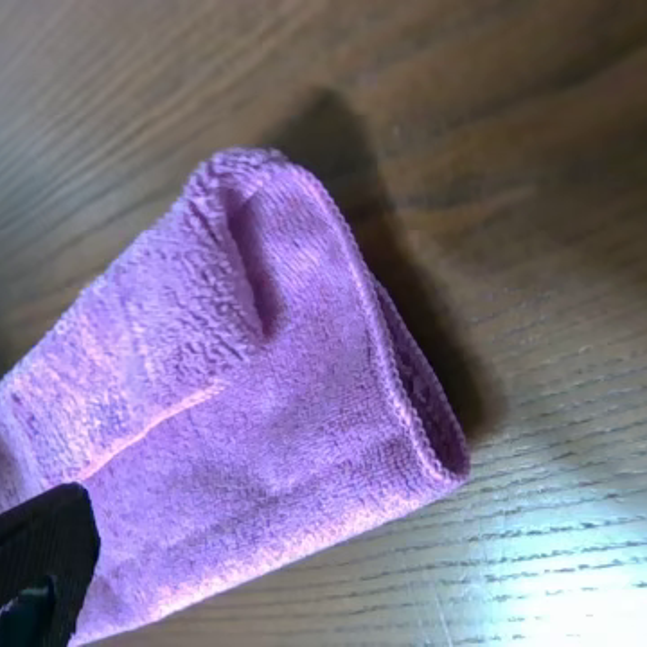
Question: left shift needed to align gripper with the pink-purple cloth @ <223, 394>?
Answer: yes

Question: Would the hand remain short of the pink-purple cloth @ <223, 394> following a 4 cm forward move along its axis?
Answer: yes

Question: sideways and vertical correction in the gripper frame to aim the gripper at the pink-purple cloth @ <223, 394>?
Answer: left: 4.8 cm; down: 2.7 cm

